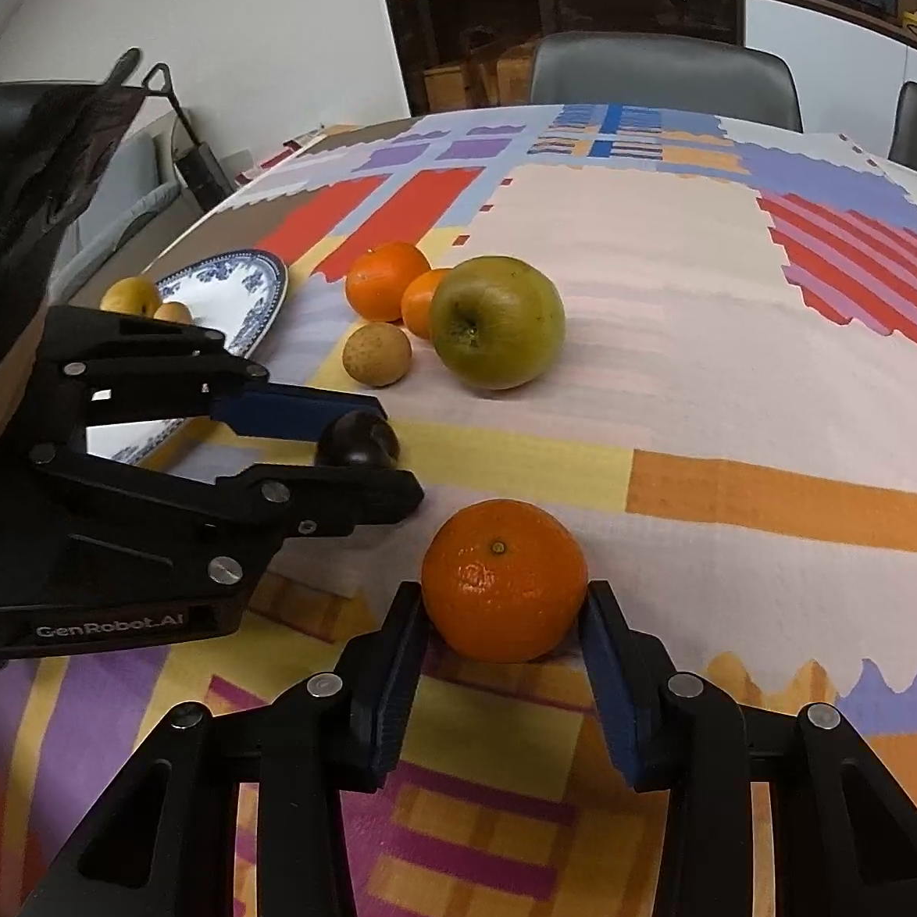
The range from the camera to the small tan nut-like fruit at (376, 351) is eighteen centimetres.
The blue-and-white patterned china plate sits twenty-six centimetres from the camera.
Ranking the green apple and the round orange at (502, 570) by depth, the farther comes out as the green apple.
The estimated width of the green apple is five centimetres.
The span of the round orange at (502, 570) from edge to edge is four centimetres.
